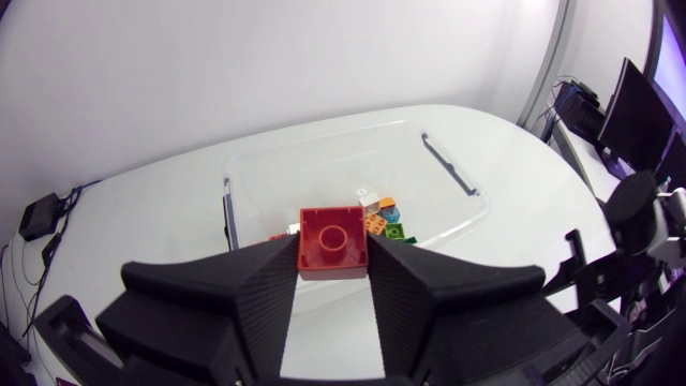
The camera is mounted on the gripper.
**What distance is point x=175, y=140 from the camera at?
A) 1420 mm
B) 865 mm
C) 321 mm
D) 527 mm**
D

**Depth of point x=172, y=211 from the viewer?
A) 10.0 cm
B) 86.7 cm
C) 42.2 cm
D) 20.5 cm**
C

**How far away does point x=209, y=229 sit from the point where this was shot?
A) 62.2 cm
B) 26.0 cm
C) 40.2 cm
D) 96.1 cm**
C

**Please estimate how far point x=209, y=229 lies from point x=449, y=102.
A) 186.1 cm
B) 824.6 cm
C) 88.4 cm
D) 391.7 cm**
C

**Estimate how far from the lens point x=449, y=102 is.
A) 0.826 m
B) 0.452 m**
A

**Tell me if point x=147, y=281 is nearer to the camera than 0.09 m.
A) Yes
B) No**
A

